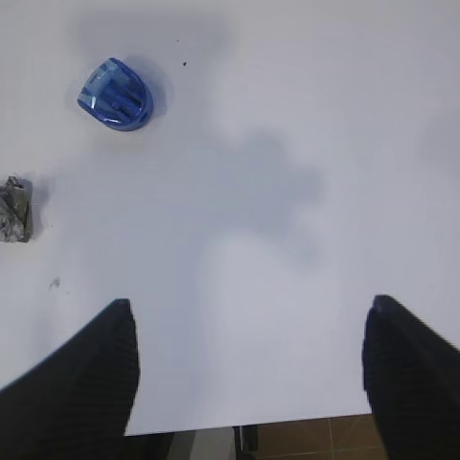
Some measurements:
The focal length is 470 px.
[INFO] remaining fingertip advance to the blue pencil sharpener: 19 cm.
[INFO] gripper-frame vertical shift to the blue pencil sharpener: 2 cm up.
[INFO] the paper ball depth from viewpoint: 27 cm.
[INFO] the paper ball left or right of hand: Left.
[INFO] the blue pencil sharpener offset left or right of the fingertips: 7 cm to the left.
